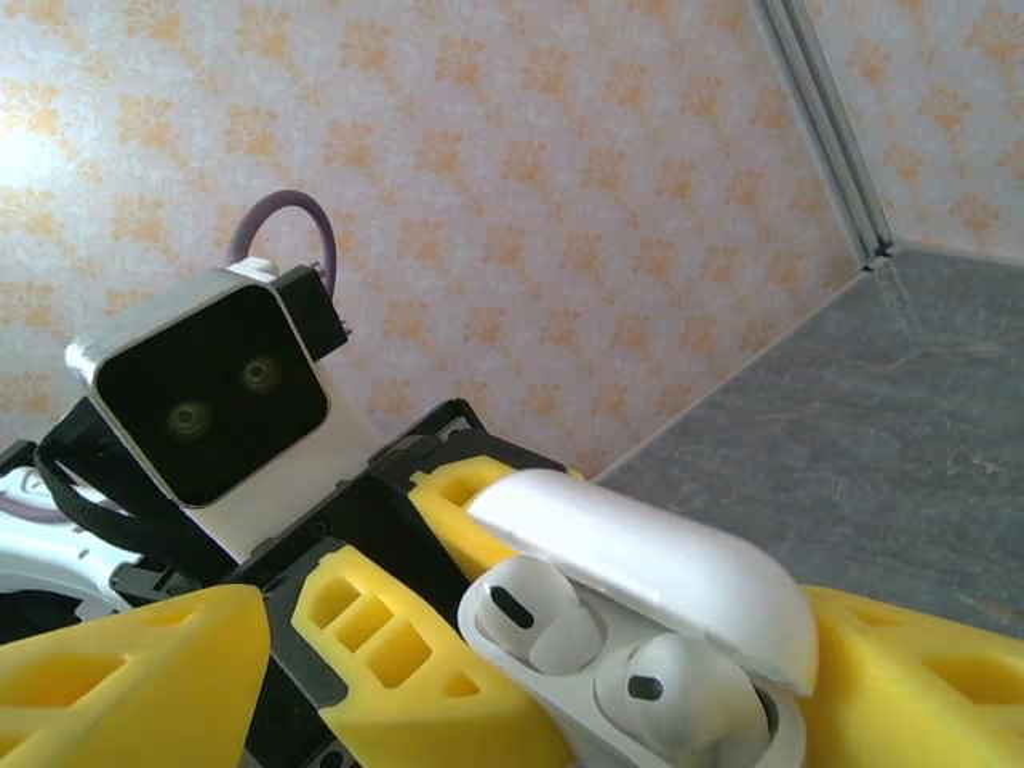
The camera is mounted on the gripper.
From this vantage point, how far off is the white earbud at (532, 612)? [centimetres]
9 cm

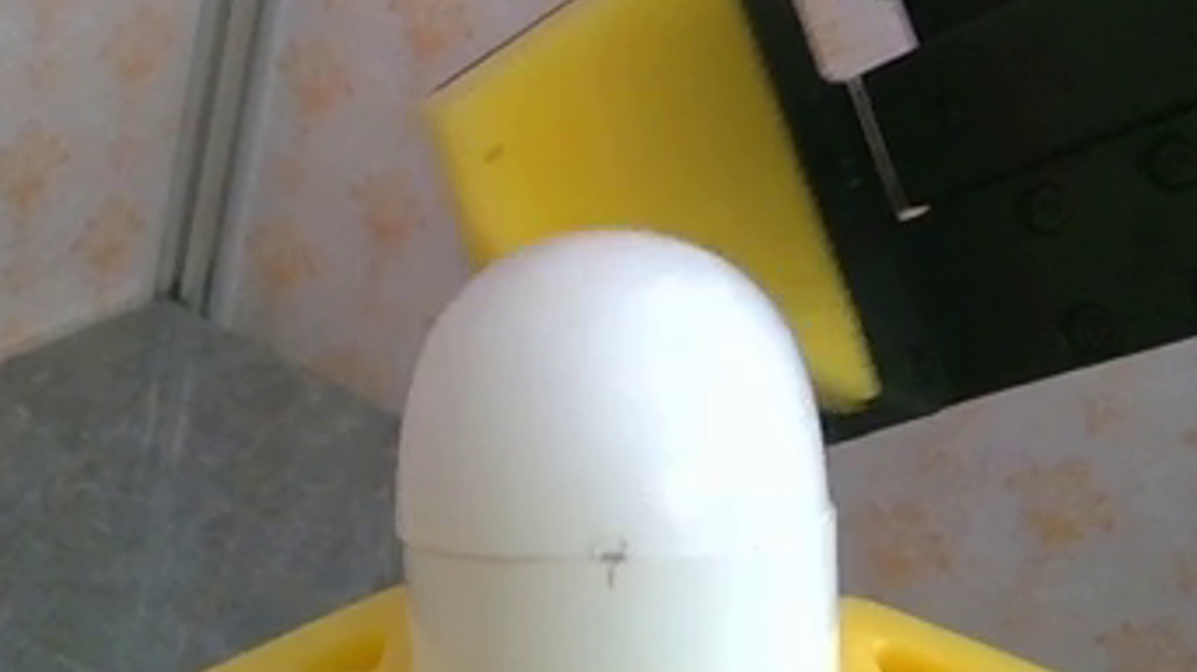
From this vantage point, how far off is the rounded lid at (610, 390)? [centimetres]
6 cm

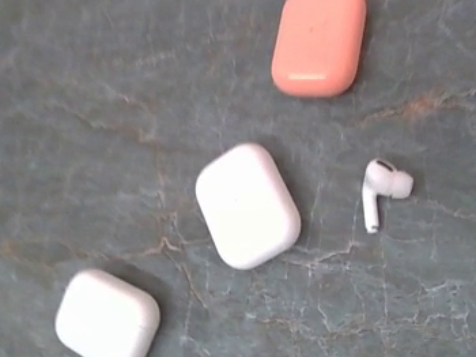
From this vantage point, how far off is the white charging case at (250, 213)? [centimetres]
25 cm

